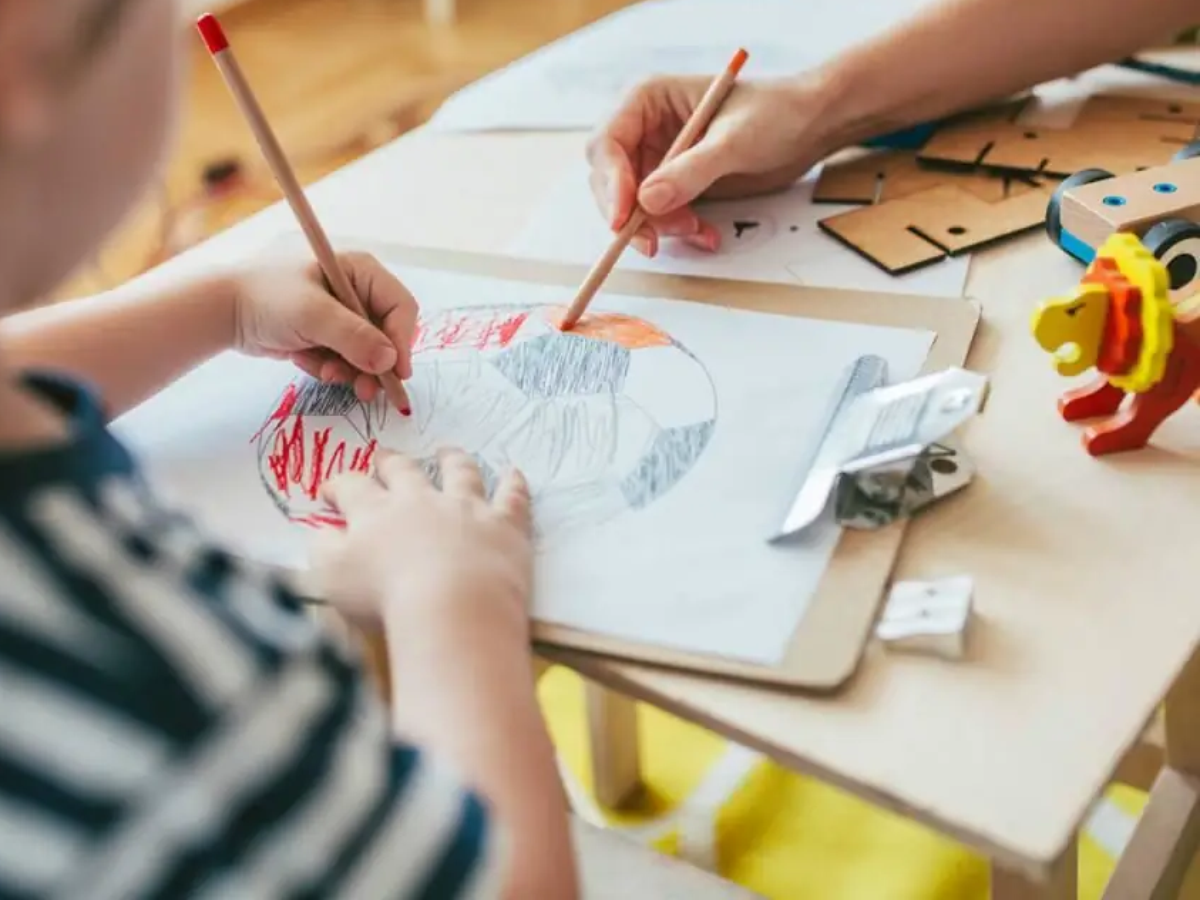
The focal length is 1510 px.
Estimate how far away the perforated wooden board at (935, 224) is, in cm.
76.5
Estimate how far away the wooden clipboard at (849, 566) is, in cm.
54.6
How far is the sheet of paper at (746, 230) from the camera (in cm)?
78.8
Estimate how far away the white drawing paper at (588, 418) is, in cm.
65.3
